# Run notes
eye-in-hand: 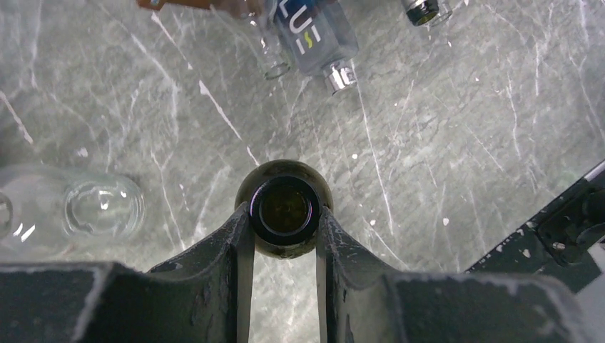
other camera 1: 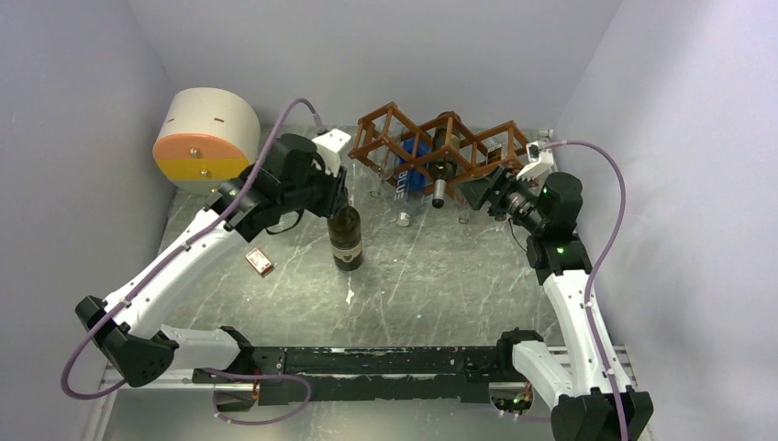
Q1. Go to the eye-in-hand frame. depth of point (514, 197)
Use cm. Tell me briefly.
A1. Roughly 44.8 cm.

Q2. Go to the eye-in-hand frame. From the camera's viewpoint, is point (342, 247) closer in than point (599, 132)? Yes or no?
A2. Yes.

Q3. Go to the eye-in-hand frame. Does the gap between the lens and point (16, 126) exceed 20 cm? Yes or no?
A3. Yes.

